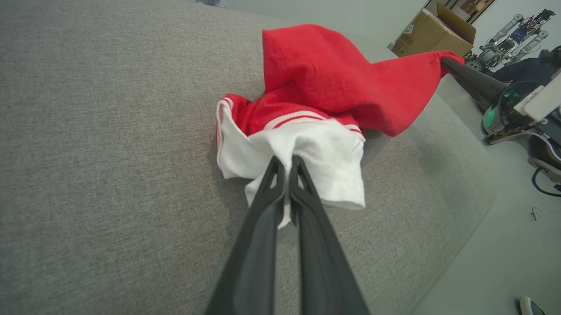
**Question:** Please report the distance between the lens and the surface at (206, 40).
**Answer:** 242 millimeters

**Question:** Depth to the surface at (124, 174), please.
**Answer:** 134 millimeters

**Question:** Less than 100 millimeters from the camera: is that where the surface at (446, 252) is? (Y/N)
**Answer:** N

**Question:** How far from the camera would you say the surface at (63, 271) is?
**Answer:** 101 millimeters

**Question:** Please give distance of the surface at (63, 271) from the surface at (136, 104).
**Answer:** 115 millimeters

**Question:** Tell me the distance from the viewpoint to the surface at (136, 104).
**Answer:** 162 millimeters

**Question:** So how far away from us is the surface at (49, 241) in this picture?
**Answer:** 103 millimeters

